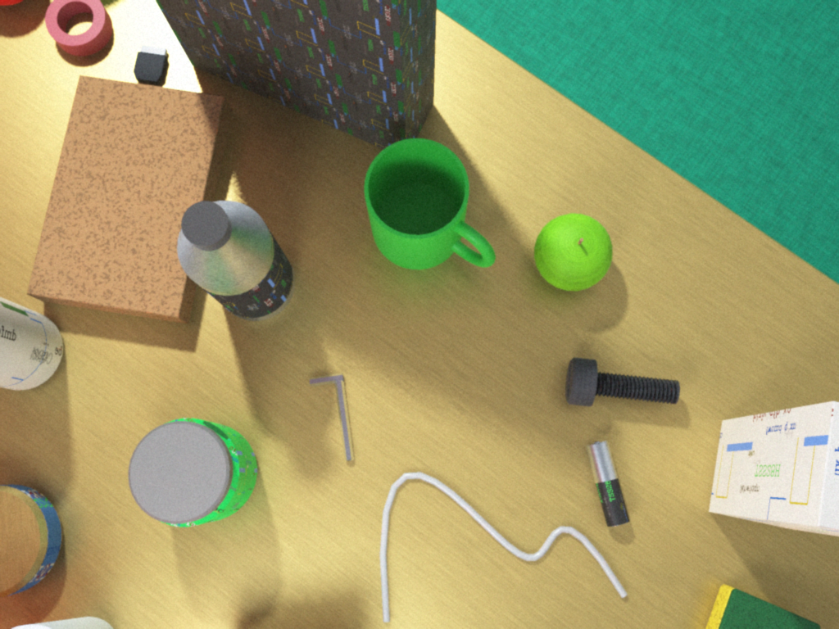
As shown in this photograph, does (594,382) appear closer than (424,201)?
Yes

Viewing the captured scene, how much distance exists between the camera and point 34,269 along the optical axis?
2.299 feet

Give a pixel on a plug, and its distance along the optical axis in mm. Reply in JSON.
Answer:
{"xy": [151, 65], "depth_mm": 757}

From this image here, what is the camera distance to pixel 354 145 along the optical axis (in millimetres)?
752

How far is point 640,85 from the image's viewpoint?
1.407m

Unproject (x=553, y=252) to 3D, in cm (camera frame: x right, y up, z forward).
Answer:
(10.5, 4.8, 68.1)

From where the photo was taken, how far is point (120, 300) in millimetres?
696

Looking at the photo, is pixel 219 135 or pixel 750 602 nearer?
pixel 750 602

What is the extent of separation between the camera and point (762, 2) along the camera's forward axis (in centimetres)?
143.3

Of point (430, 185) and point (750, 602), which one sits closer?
point (750, 602)

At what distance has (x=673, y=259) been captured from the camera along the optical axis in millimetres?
733

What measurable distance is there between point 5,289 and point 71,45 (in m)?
0.218

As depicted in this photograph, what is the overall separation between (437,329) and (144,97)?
0.313 meters

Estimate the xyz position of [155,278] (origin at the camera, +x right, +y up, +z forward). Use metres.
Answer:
(-0.213, 0.029, 0.699)

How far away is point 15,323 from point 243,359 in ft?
0.572

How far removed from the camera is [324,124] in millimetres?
756

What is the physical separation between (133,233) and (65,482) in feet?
0.685

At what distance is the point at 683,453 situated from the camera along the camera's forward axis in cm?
70.4
